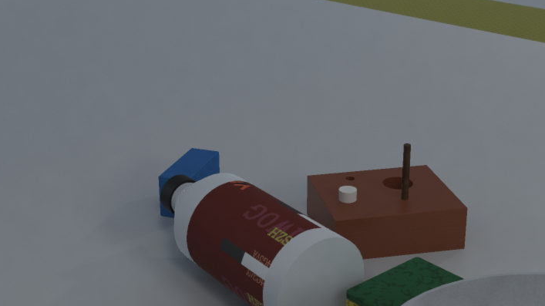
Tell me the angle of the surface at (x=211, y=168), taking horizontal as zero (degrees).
90

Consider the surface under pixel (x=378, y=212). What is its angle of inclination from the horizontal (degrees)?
1

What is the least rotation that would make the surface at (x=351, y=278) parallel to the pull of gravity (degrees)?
0

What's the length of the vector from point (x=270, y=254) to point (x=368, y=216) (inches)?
5

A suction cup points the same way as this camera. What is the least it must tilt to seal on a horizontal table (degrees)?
68

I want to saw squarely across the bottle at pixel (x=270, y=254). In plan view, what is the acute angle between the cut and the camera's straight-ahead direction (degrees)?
54

